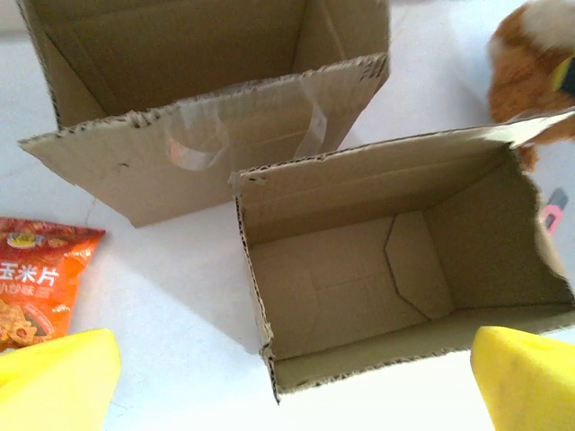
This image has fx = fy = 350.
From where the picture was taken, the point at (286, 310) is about 0.40 metres away.
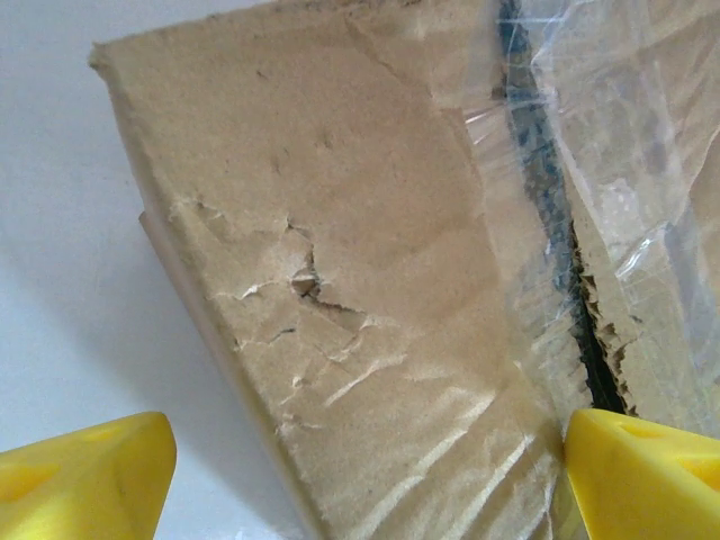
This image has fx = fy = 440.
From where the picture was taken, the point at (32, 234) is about 0.18 metres away.
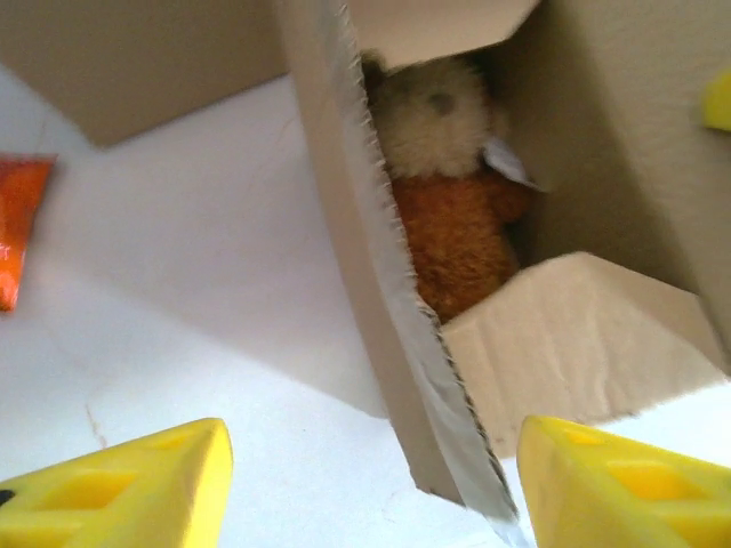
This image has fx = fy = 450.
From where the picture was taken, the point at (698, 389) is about 0.17 metres away.
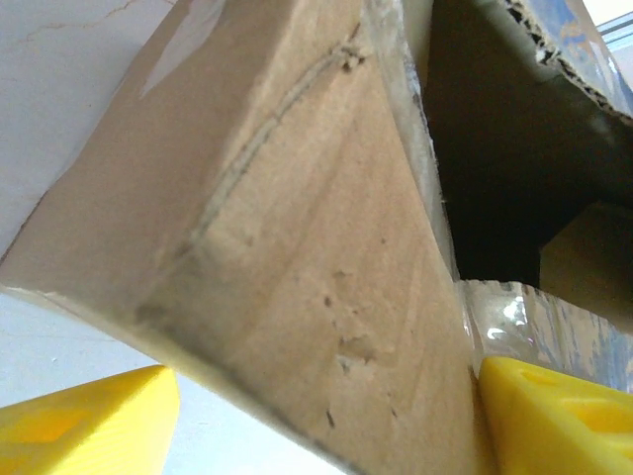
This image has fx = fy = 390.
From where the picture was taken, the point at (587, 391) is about 0.07 metres away.
